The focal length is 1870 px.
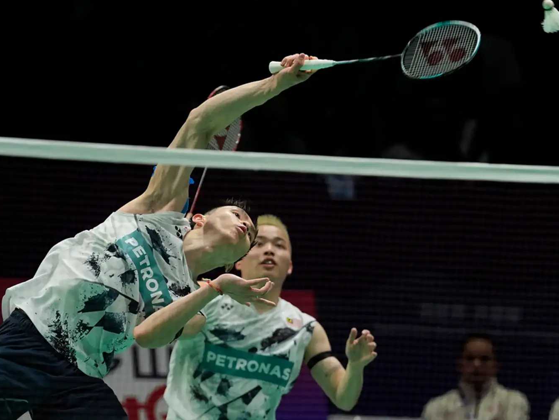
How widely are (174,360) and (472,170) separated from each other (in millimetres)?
2475

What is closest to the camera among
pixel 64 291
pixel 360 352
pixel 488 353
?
pixel 64 291

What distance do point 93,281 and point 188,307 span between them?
42cm

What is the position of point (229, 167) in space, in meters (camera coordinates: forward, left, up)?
(8.51, 0.23, 0.19)

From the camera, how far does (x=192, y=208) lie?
32.9ft

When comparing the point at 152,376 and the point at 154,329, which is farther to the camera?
the point at 152,376

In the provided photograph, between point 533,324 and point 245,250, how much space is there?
160 inches

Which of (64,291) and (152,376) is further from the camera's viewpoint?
(152,376)

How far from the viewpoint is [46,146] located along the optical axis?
330 inches

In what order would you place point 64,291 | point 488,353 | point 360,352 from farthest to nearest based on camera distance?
1. point 488,353
2. point 360,352
3. point 64,291

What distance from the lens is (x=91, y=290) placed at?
8.01 m

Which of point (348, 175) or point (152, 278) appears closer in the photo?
point (152, 278)

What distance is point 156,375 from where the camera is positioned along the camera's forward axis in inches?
499

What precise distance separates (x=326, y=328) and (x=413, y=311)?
1.99ft

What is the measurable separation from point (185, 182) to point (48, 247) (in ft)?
11.2

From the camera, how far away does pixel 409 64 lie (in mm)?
9907

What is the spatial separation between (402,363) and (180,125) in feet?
13.6

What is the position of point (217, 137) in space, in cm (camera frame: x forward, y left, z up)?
(1048, 35, 41)

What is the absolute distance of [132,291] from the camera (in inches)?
326

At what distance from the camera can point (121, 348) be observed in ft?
28.0

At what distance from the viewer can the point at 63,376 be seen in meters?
8.06

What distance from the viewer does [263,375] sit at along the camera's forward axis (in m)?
10.3

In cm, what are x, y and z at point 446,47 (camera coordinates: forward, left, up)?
(972, -87, 84)
